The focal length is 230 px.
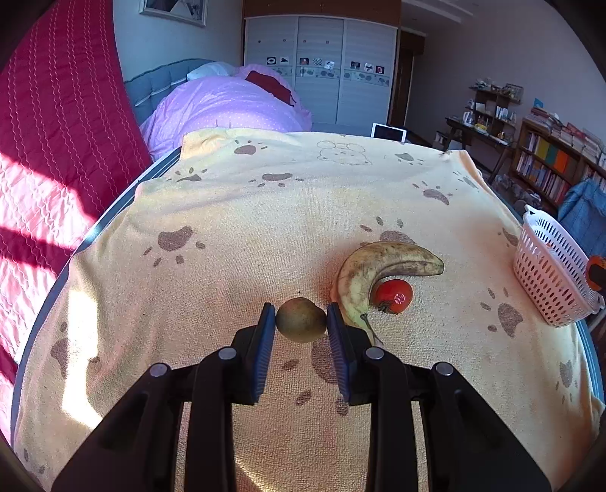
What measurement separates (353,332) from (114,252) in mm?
257

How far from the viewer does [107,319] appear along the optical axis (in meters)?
0.143

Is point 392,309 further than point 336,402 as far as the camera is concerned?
Yes

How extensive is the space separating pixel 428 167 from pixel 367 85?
3.501 meters

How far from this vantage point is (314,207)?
0.262m

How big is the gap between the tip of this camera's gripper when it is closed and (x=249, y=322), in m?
0.052

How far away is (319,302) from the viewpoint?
178 mm

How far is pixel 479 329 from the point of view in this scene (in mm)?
156

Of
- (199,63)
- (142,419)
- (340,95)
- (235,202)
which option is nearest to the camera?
(142,419)

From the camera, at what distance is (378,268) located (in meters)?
0.178

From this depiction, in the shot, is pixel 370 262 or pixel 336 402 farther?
pixel 370 262

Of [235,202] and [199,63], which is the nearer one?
[235,202]

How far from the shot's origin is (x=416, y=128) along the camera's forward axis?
3969 mm

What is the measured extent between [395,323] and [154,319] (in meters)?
0.190

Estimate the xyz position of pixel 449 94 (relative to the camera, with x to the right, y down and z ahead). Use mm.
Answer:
(2427, -2555, 2595)

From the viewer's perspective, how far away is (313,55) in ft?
8.549

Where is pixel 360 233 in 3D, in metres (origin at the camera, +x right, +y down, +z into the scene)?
(0.062, -0.017, 0.241)

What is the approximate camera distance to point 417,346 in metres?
0.150

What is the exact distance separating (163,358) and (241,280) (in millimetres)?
91

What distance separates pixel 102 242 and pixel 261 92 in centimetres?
127.9

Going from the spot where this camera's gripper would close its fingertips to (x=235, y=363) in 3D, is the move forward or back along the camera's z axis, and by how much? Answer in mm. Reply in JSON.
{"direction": "back", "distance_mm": 56}

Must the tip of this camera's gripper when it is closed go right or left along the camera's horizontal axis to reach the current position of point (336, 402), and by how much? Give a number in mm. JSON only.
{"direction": "right", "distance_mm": 23}

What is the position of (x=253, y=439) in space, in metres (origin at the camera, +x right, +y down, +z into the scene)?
(-0.028, 0.110, 0.101)

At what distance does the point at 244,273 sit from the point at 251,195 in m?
0.113

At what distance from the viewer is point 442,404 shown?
49 millimetres

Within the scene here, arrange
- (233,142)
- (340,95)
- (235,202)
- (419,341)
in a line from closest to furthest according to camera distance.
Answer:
(419,341), (235,202), (233,142), (340,95)

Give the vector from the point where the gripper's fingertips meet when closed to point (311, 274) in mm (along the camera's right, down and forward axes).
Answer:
(9, -14, 68)
